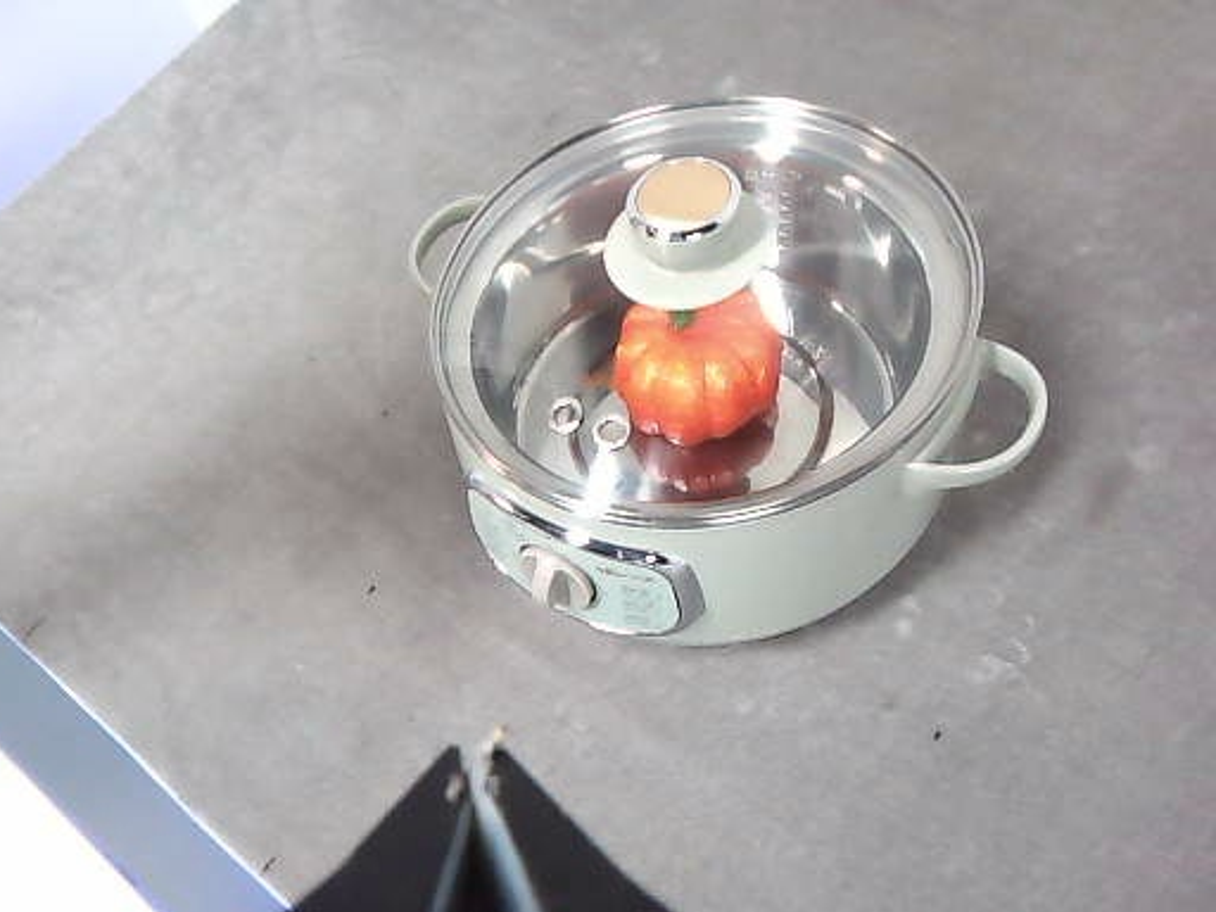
Q: To get to the lid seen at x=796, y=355, what vertical direction in the photo does the pot seen at x=744, y=535 need to move in? Answer in JSON.
A: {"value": "up"}
Q: With fingers that open to 20 cm, is the lid narrow enough for the gripper to close around it? Answer in JSON.
A: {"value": false}
Q: For horizontal centring in the photo, must the lid travel left or right? Answer in JSON.
A: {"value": "left"}
Q: If the gripper fingers can only open to 10 cm, is the pot seen at x=744, y=535 narrow enough to fit between them? Answer in JSON.
A: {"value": false}
Q: To put the orange pumpkin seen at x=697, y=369 at the pot seen at x=744, y=535, which way in the frame must it move? Answer with up or down. Answer in JSON.
A: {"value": "down"}
